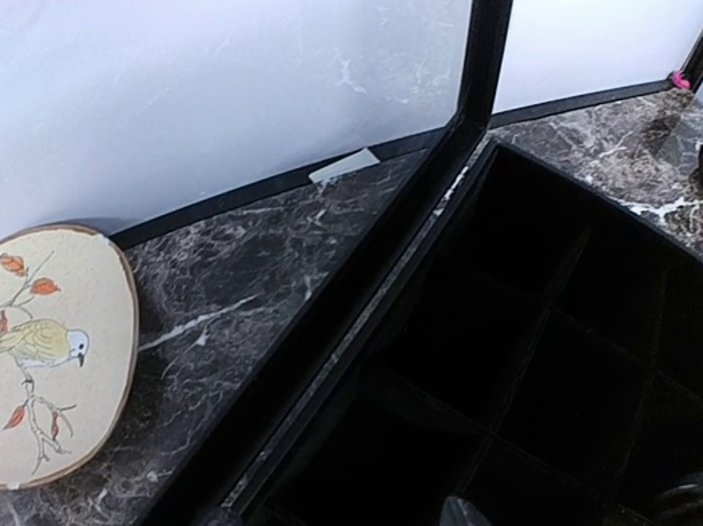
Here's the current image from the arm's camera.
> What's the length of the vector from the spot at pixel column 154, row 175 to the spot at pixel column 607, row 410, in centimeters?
35 cm.
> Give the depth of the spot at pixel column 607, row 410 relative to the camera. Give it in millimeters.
230 mm.
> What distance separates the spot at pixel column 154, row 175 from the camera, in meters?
0.33 m.
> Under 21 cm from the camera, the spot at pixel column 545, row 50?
No.
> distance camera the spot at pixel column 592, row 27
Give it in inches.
16 in.
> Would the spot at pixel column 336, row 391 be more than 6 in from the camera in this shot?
Yes.
